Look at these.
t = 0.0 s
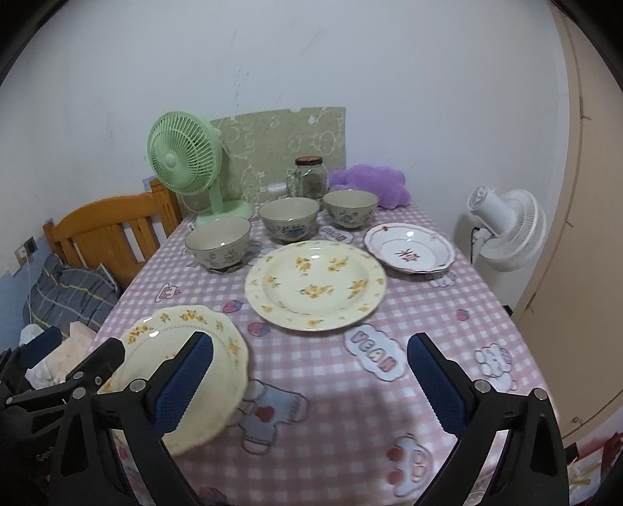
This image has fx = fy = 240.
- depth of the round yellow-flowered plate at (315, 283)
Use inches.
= 15.0
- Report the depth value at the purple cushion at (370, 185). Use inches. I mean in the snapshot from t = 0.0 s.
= 23.6
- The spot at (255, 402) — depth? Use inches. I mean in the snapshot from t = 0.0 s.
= 9.0
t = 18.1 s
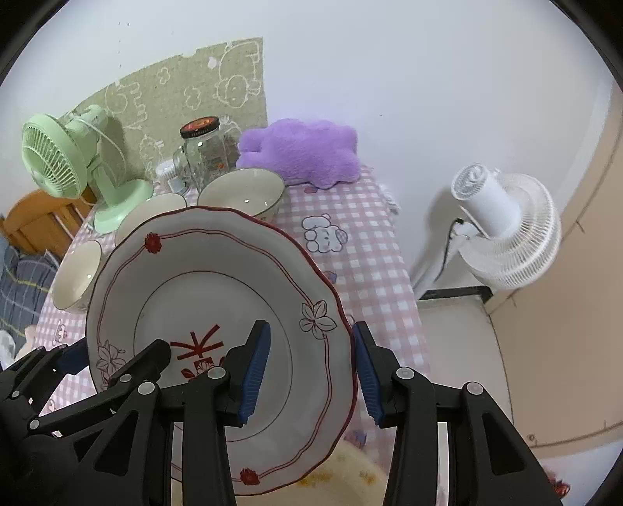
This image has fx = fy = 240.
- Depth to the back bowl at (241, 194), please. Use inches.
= 13.8
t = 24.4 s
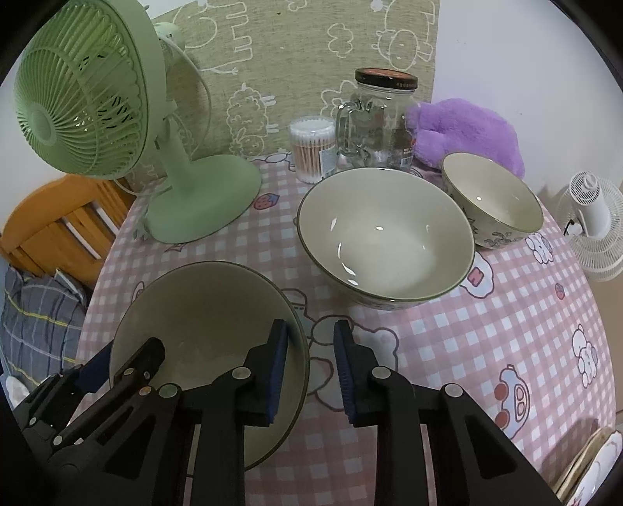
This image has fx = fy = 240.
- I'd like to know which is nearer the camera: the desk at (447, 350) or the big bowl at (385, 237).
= desk
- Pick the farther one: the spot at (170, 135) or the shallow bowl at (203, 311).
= spot at (170, 135)
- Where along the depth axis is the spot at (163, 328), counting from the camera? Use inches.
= 5.5
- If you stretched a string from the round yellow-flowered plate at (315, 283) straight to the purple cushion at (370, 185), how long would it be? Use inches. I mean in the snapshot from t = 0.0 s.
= 14.2
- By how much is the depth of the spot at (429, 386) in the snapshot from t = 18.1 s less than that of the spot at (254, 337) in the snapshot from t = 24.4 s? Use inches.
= 3.1
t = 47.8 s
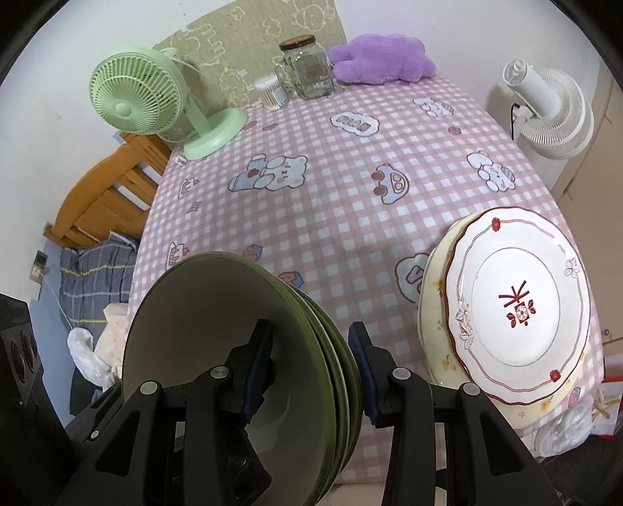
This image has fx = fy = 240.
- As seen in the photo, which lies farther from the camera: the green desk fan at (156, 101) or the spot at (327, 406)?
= green desk fan at (156, 101)
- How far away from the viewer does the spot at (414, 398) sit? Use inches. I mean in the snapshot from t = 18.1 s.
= 2.4
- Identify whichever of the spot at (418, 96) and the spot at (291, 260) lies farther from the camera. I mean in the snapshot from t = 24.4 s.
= spot at (418, 96)
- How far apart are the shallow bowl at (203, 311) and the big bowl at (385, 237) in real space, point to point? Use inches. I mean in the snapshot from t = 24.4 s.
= 6.2
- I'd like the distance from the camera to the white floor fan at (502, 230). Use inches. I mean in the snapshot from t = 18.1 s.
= 14.8
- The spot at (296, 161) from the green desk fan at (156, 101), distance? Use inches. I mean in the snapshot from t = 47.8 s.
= 10.6
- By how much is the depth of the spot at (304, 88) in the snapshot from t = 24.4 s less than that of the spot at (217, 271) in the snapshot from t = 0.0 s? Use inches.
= 6.3
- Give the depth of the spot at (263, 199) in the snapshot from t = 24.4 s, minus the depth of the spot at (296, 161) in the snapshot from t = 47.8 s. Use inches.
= -2.3
